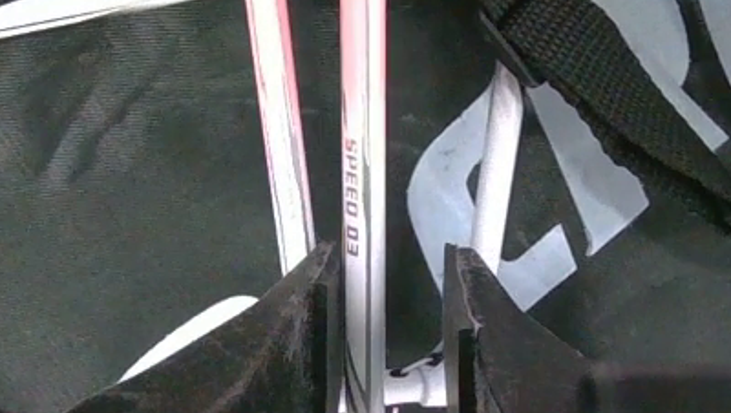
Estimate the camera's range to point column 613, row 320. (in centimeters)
Approx. 19.5 cm.
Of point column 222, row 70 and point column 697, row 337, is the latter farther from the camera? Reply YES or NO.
YES.
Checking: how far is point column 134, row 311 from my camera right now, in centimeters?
Approx. 17.4 cm.
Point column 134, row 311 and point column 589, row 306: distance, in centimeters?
Approx. 10.6 cm.
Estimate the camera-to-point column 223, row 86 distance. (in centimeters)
Approx. 16.2 cm.
